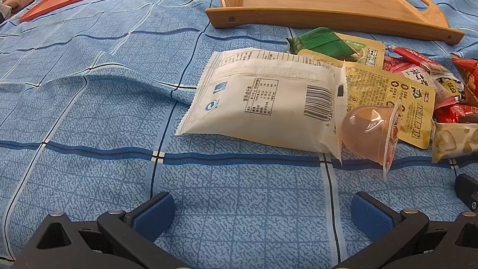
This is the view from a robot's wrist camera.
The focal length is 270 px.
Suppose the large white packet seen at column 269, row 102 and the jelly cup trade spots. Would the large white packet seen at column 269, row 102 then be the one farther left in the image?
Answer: no
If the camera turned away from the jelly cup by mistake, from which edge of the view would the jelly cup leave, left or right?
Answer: right
